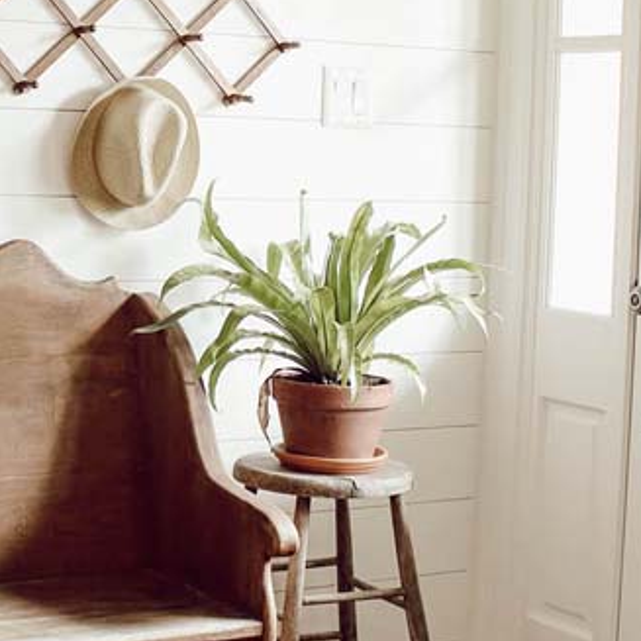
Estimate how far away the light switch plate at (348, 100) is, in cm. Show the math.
Endpoints: (345, 66), (345, 128)
True size ≈ 13.0 cm
Size in the image = 128 - 66 = 62 px
Focal length ≈ 1650 px
Distance from the camera = focal length * true size / size in the image = 1650 * 13.0 / 62 = 346.0 cm
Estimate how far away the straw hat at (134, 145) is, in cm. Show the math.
Endpoints: (134, 80), (134, 230)
True size ≈ 28.7 cm
Size in the image = 230 - 80 = 150 px
Distance from the camera = focal length * true size / size in the image = 1650 * 28.7 / 150 = 315.7 cm
